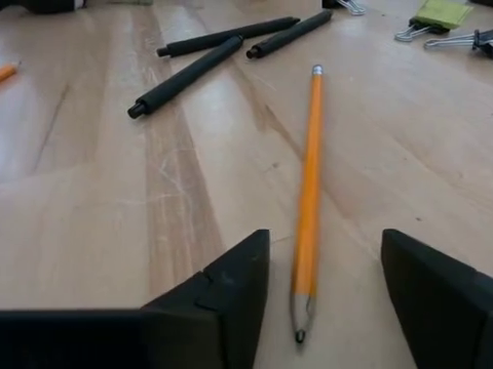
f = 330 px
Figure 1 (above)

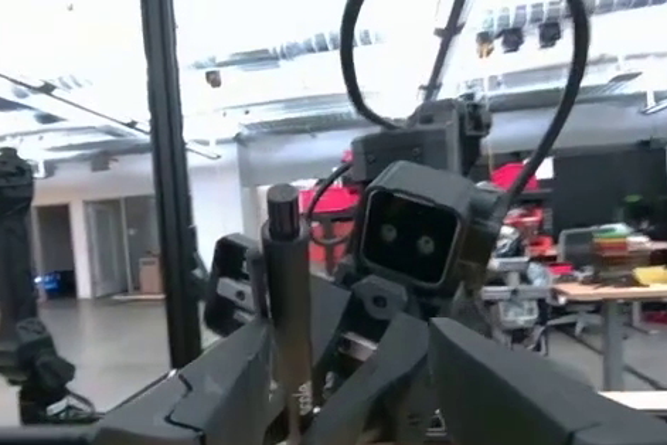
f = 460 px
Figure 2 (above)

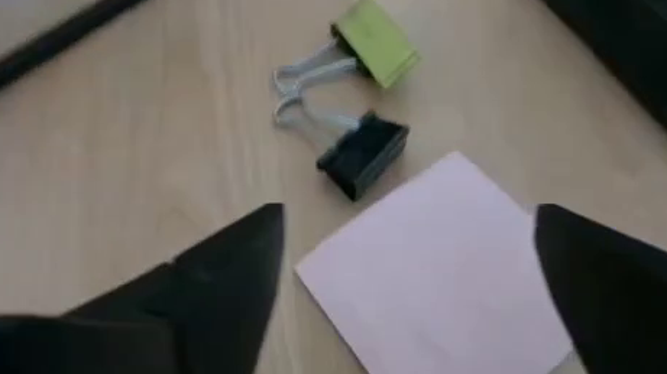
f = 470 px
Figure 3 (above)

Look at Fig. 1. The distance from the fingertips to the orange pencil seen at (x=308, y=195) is 2.4 cm.
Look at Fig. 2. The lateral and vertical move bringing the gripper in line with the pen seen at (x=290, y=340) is 1.4 cm to the left and 0.2 cm down.
